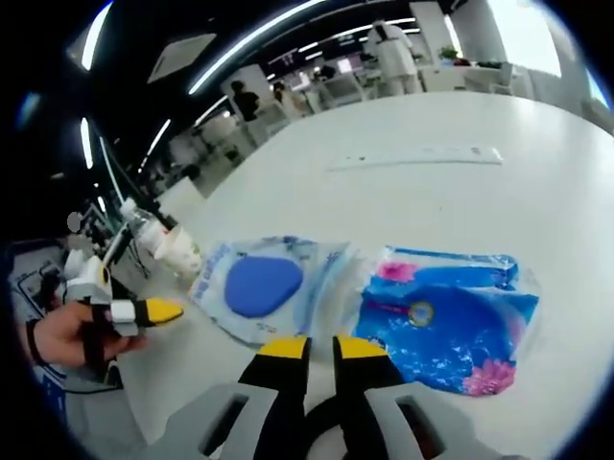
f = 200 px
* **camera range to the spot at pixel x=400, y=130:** 361 millimetres
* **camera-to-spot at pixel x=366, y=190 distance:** 263 millimetres
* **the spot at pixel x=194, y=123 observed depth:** 3158 millimetres
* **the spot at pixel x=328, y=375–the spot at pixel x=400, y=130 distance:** 441 millimetres
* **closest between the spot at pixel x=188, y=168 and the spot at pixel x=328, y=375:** The spot at pixel x=328, y=375
